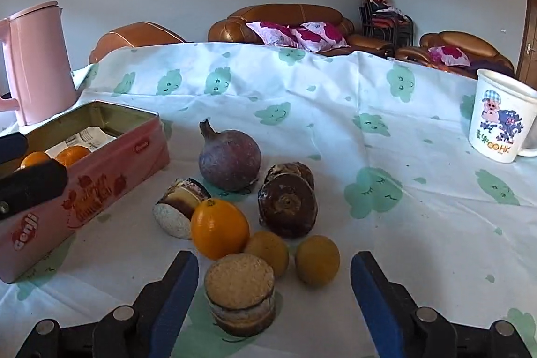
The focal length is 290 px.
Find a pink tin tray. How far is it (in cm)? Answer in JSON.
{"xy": [115, 168], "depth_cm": 20.9}
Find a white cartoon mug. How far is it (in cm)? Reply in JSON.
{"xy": [506, 116], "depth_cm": 24.4}
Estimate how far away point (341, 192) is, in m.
0.222
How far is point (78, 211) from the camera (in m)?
0.186
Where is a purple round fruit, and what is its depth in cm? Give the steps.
Location: (230, 155)
Edge pixels: (202, 150), (259, 170)
Span in pixels = sqrt((259 - 202)^2 + (170 - 150)^2) = 60 px
Physical span ≈ 4.5 cm
Depth = focal length * physical span / span in pixels = 290 * 4.5 / 60 = 21.8 cm
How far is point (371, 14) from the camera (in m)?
3.478
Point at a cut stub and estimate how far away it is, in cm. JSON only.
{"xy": [240, 294], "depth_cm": 12.2}
